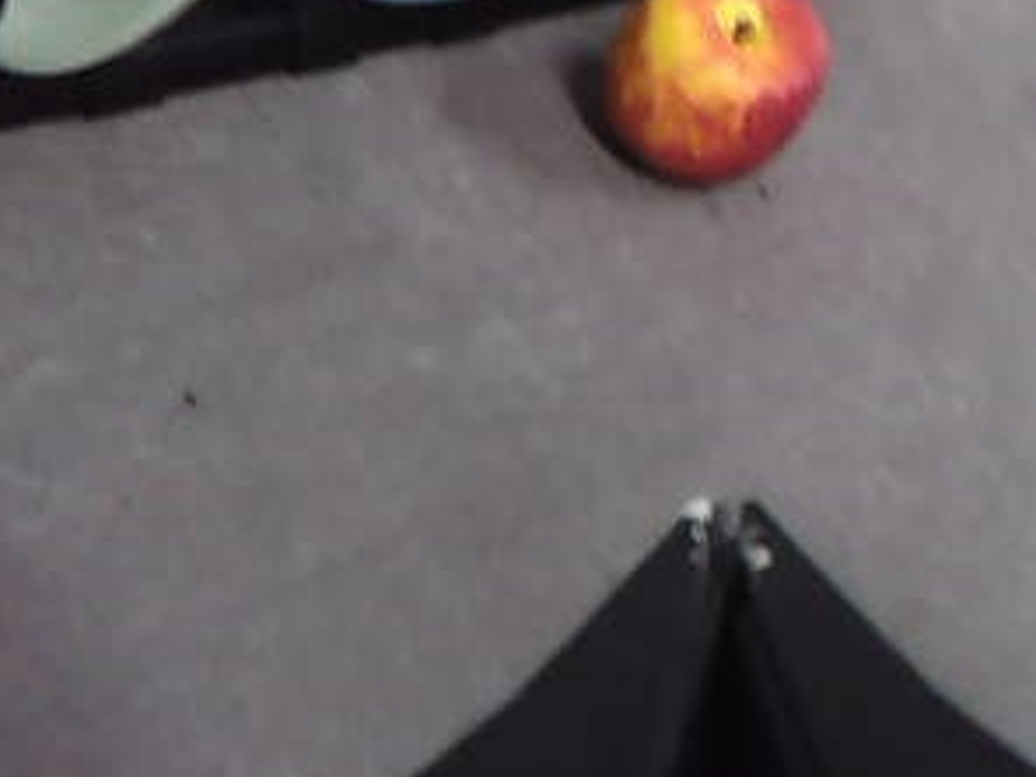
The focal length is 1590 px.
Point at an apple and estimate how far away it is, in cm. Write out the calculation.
Location: (719, 61)
Opposite edges: (623, 25), (808, 117)
Size in pixels = √((808 − 623)² + (117 − 25)²) = 207 px
Physical size ≈ 6.8 cm
Depth = focal length × physical size ÷ size in pixels = 1590 × 6.8 ÷ 207 = 52.2 cm
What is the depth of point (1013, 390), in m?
0.550
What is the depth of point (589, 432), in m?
0.468
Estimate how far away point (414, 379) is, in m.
0.458
